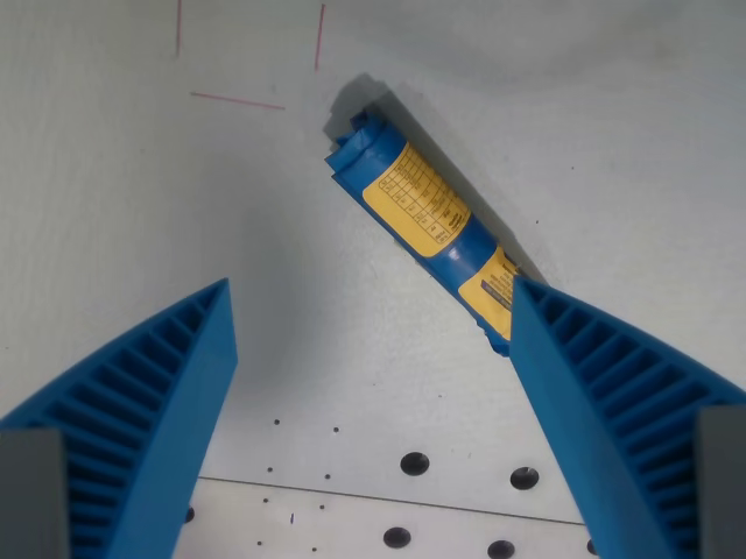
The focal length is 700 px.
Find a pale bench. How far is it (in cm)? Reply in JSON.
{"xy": [152, 198], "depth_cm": 35.6}
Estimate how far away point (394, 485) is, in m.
0.435
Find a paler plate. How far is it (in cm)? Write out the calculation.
Pixel: (349, 523)
Endpoints: (195, 518), (533, 518)
Apparent size = 533 − 195 = 338 px
Physical size ≈ 21.2 cm
Depth = focal length × physical size / apparent size = 700 × 21.2 / 338 = 43.9 cm
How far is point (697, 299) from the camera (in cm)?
38.8
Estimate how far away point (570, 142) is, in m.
0.350
